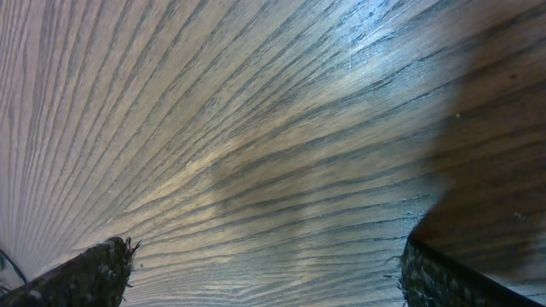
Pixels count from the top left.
Of the spot at (161, 285) and the spot at (374, 62), which one is farther from the camera? My answer is the spot at (161, 285).
Is the distance from the camera to the spot at (391, 120) smaller than the distance from the camera to the spot at (212, 190)? Reply YES or NO. YES.
Between the spot at (146, 87) and the spot at (416, 94), which is further from where the shot was taken? My answer is the spot at (146, 87).
How much distance separates the camera from the spot at (514, 51)? Roughly 0.064 meters from the viewpoint.
dist the spot at (212, 190) to the spot at (514, 51)? roughly 0.119 meters
